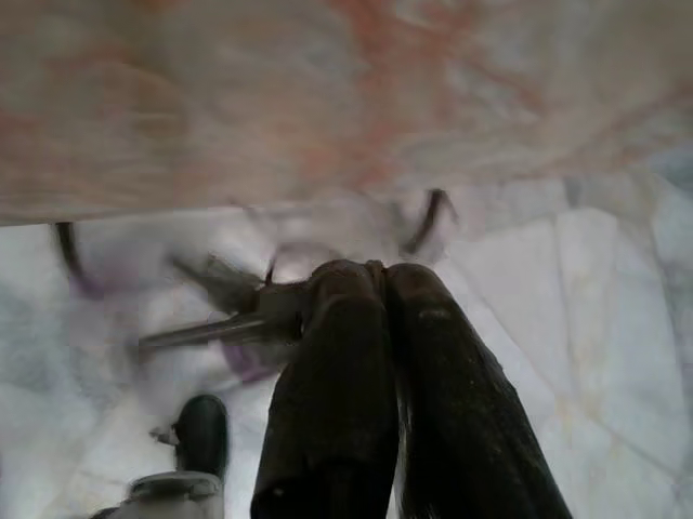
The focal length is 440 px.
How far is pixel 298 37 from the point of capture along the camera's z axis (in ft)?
0.60

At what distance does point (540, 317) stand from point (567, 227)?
0.19 metres

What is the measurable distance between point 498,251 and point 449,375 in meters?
0.81

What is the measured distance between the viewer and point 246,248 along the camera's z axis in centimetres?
67.7

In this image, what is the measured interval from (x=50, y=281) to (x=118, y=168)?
416 millimetres

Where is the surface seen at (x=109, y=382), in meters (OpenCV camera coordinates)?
(-0.326, 0.177, 0.605)

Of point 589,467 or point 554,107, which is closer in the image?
point 554,107

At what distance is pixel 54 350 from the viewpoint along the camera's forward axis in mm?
591

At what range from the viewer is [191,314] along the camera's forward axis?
64.2cm

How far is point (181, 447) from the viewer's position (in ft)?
1.84

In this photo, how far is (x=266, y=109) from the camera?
0.24 m

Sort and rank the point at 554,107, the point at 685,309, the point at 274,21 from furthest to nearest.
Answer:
the point at 685,309 > the point at 554,107 > the point at 274,21

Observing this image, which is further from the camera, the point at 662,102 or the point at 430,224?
the point at 430,224

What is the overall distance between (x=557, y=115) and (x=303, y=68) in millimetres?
209

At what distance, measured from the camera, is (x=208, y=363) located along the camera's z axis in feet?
2.11

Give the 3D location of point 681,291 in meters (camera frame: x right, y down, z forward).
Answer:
(0.721, 0.079, 0.934)

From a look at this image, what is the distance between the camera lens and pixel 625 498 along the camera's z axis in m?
0.85

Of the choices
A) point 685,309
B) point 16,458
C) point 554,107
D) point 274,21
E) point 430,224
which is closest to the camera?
point 274,21

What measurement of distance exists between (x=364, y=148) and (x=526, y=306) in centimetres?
62.9

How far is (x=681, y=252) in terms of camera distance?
94.4 cm

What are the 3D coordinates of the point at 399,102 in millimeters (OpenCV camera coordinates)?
(32, -91, 261)

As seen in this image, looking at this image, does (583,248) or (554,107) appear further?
(583,248)

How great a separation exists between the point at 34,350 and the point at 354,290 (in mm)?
671
